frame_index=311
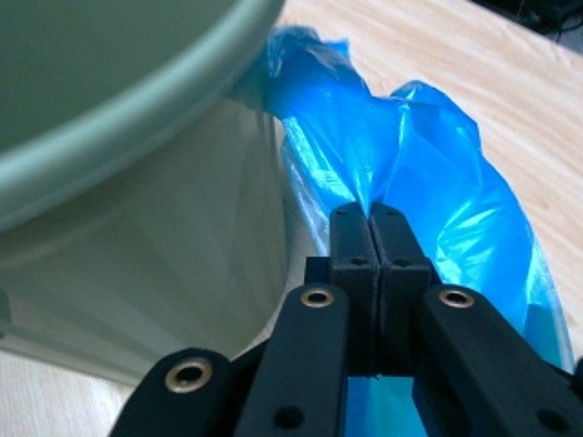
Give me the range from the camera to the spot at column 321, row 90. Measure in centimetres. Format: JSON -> {"estimate_cm": 13.7}
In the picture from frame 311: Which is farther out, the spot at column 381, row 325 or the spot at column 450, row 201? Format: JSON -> {"estimate": "spot at column 450, row 201"}
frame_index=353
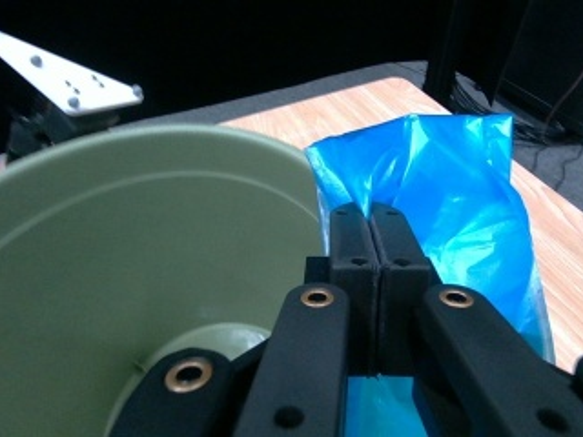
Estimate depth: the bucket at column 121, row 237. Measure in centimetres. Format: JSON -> {"estimate_cm": 24.3}
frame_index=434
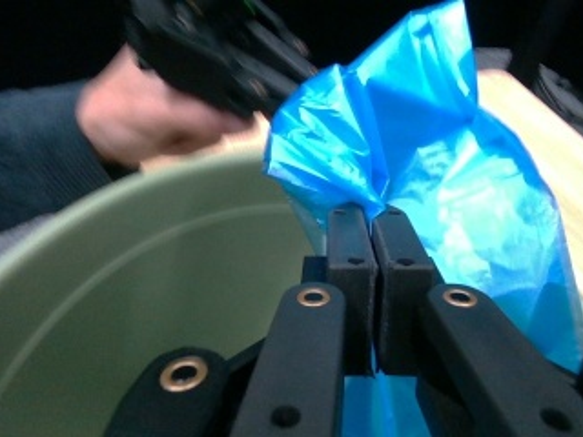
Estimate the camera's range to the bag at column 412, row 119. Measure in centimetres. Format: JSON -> {"estimate_cm": 13.8}
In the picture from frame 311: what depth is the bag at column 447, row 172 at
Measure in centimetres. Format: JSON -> {"estimate_cm": 12.2}
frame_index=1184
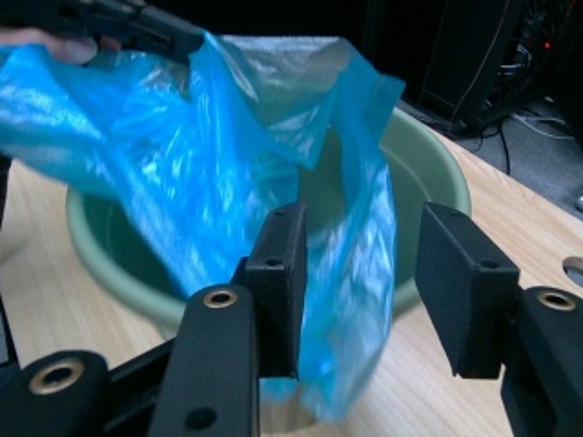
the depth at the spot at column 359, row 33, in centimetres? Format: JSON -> {"estimate_cm": 153.2}
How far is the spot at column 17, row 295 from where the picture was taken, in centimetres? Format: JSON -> {"estimate_cm": 39.5}
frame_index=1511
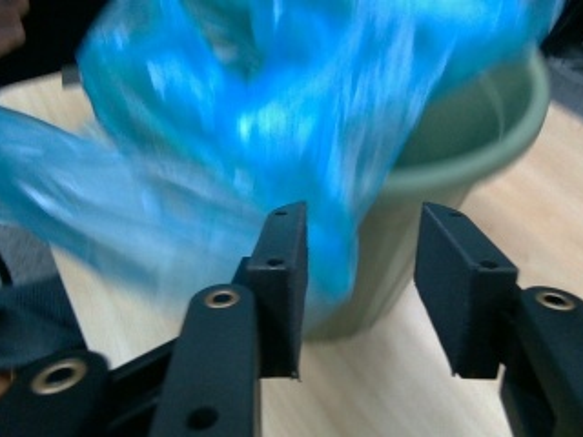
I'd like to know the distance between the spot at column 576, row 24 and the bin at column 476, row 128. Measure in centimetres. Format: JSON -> {"estimate_cm": 197.3}
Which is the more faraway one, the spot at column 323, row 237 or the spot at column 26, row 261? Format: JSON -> {"estimate": "spot at column 26, row 261"}
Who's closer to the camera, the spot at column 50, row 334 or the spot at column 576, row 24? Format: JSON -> {"estimate": "spot at column 50, row 334"}
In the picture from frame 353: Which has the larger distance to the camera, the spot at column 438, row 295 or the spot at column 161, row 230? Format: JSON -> {"estimate": "spot at column 161, row 230"}
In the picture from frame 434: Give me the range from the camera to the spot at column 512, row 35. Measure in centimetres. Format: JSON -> {"estimate_cm": 146.4}
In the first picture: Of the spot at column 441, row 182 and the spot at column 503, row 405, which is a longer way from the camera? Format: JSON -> {"estimate": "spot at column 441, row 182"}
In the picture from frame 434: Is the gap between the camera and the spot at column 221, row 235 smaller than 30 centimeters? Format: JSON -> {"estimate": true}
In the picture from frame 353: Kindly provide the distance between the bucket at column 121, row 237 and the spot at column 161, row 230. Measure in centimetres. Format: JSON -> {"estimate_cm": 2.3}
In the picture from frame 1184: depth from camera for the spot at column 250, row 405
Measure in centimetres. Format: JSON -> {"estimate_cm": 4.9}
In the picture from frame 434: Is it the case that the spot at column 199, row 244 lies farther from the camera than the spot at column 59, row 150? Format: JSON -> {"estimate": false}
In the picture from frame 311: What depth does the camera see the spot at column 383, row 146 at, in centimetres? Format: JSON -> {"estimate_cm": 12.2}
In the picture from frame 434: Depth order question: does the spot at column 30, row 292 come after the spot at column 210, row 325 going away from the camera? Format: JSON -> {"estimate": false}
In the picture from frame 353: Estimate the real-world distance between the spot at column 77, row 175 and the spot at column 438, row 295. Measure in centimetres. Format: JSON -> {"estimate_cm": 20.7}
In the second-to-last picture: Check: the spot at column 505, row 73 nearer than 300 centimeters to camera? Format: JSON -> {"estimate": true}
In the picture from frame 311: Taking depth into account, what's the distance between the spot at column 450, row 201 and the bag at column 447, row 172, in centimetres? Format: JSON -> {"estimate_cm": 0.9}
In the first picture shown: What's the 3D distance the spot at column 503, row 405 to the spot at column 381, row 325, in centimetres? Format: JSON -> {"estimate_cm": 3.4}
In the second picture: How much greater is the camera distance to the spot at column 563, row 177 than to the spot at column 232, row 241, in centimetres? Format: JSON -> {"estimate_cm": 108.1}
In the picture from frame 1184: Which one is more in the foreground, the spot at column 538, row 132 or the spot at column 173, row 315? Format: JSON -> {"estimate": "spot at column 173, row 315"}
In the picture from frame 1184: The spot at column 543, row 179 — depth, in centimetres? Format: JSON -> {"estimate_cm": 153.3}
